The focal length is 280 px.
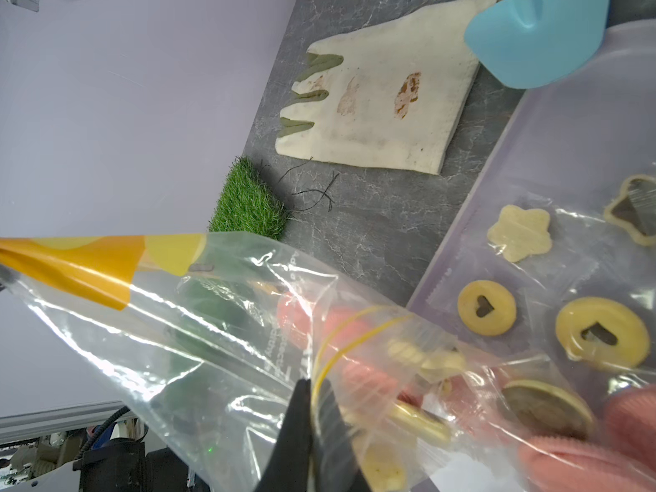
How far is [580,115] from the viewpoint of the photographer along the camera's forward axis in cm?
16.2

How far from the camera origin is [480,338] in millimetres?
180

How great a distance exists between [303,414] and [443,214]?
17.7cm

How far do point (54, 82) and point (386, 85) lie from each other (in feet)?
1.516

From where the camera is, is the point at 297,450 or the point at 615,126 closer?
the point at 297,450

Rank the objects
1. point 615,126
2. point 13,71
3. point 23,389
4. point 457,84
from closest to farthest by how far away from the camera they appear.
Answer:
point 615,126 → point 457,84 → point 13,71 → point 23,389

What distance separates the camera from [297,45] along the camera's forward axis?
0.415 meters

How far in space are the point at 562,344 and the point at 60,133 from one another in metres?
0.611

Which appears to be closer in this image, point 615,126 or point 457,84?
point 615,126

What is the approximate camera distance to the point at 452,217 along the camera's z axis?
21.0 centimetres

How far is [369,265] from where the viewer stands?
0.839 ft

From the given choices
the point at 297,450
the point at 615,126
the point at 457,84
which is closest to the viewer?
the point at 297,450

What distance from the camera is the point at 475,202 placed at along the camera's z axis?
0.191 m

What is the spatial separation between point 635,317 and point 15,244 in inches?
11.21

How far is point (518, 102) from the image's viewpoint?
189mm

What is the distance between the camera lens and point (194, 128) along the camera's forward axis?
48.3 cm

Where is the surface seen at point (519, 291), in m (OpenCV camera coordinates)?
(0.108, 0.024, 0.169)

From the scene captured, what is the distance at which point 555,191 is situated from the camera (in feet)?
0.540

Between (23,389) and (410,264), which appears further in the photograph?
(23,389)

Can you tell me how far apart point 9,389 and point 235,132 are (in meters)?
0.639

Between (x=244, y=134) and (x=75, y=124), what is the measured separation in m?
0.262

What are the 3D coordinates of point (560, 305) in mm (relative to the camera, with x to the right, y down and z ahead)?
(120, 29, 156)

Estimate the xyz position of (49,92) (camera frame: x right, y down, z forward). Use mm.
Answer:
(-399, -203, 366)
